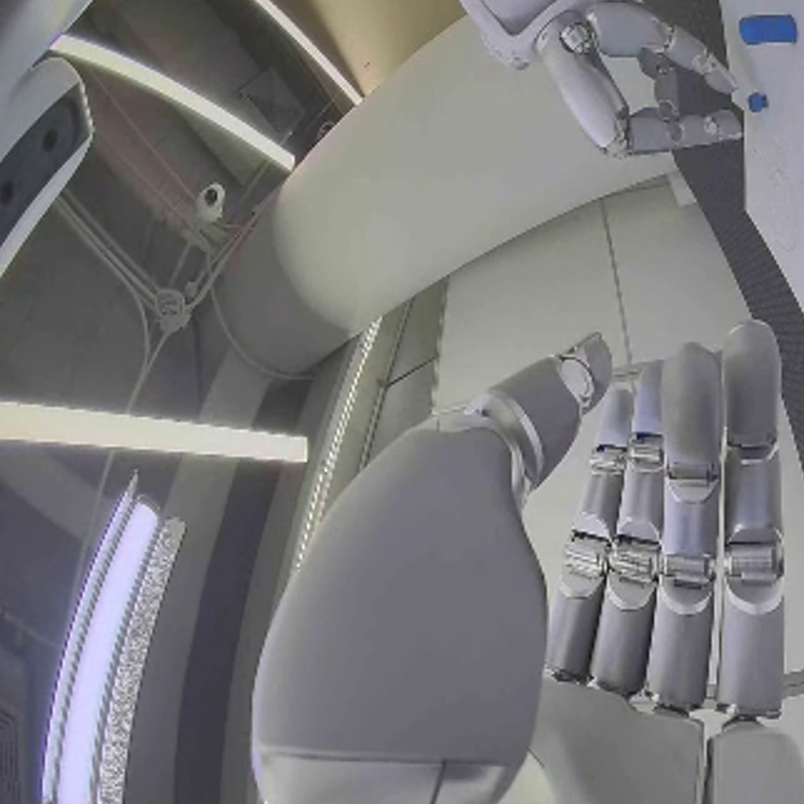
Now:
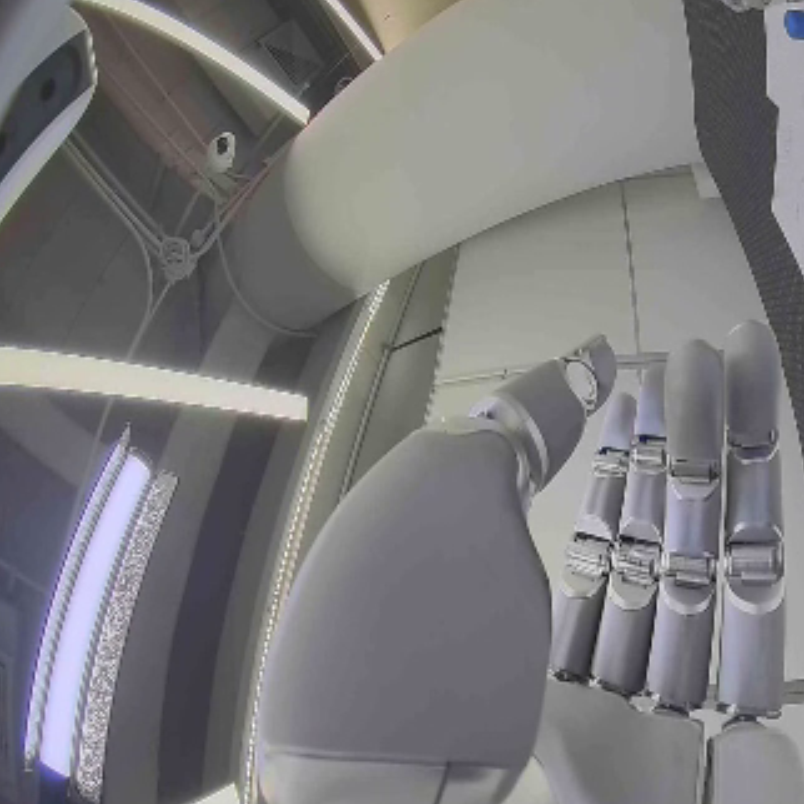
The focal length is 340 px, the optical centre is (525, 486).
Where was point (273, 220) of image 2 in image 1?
[265, 267]
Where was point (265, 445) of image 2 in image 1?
[268, 488]
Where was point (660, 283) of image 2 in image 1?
[646, 295]
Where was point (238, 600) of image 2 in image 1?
[247, 644]
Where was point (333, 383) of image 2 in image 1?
[331, 422]
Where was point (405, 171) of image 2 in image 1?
[392, 209]
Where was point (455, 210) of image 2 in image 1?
[442, 244]
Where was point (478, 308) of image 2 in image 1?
[470, 337]
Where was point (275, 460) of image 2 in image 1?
[278, 503]
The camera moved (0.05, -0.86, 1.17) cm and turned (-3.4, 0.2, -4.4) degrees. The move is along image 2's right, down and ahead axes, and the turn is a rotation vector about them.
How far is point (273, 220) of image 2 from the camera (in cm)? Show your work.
Same point in image 1: (265, 267)
Lens distortion: too large to triangulate
Depth by eye ≈ 117.8 cm
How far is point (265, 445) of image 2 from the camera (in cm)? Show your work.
Same point in image 1: (268, 488)
Lens distortion: too large to triangulate
Depth by eye ≈ 153.4 cm
